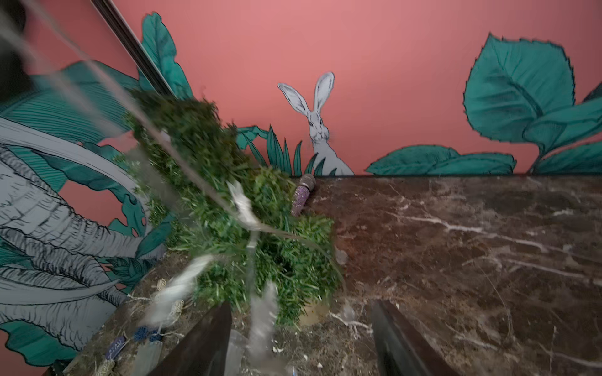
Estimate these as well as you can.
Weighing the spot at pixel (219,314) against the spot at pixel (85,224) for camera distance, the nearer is the spot at pixel (219,314).
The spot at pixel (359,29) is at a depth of 44.3 centimeters.
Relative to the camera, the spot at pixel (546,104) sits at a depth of 39.8 centimeters.
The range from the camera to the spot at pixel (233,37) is 56.2 centimeters.
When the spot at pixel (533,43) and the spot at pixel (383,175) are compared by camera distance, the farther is the spot at pixel (383,175).
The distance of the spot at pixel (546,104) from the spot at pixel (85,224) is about 113.0 centimeters.
